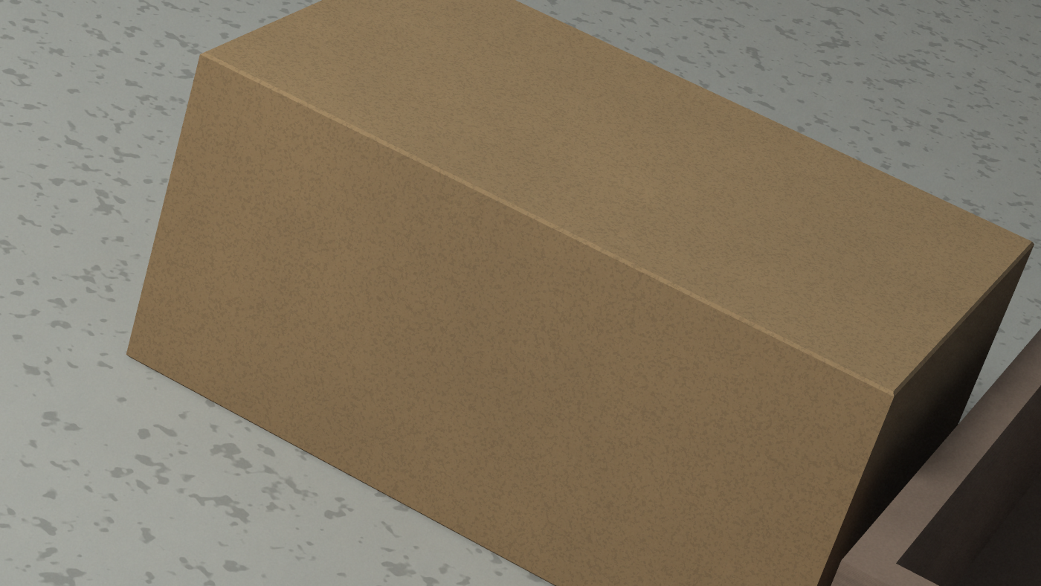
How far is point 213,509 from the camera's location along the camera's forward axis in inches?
27.60

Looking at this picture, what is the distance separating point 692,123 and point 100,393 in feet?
0.603

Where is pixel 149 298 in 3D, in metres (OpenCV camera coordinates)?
(-0.104, 0.002, 0.744)

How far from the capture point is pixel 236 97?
709mm

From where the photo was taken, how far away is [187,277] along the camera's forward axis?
0.736 meters

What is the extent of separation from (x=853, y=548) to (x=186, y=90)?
0.371 m

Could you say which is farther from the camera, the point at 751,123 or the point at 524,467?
the point at 751,123

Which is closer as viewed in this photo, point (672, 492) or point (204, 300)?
point (672, 492)

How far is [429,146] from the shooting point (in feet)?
2.291

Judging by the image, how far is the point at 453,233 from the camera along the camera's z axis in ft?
2.272

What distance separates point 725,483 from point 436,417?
0.083m

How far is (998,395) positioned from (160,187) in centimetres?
28.4

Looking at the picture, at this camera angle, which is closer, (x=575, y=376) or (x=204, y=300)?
(x=575, y=376)

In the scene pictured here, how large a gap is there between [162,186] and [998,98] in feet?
1.396

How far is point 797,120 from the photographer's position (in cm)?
104.5

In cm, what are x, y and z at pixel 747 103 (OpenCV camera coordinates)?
(8.9, -7.4, 104.5)

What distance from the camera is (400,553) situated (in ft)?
2.321

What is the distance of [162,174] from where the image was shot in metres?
0.856

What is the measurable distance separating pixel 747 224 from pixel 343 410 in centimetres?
12.1

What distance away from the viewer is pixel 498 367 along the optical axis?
700mm

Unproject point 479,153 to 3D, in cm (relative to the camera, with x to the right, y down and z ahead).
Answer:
(-1.1, -3.7, 70.3)
